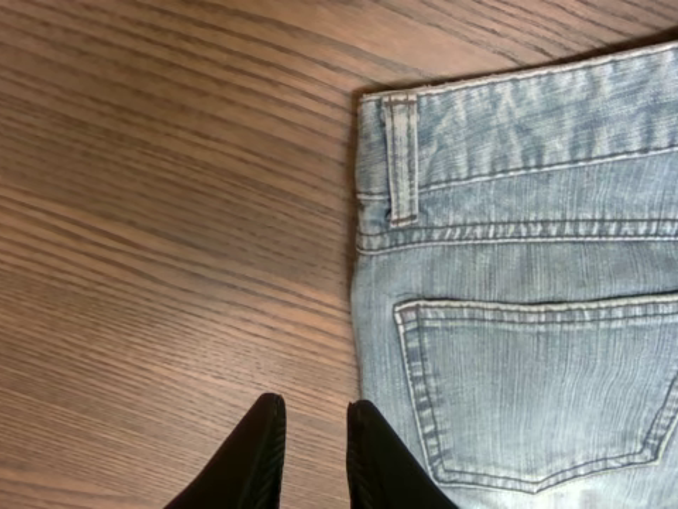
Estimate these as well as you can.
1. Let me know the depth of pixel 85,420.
24.2 centimetres
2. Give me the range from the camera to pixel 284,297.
22.0 centimetres
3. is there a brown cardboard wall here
no
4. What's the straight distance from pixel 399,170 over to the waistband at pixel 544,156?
6.3 centimetres
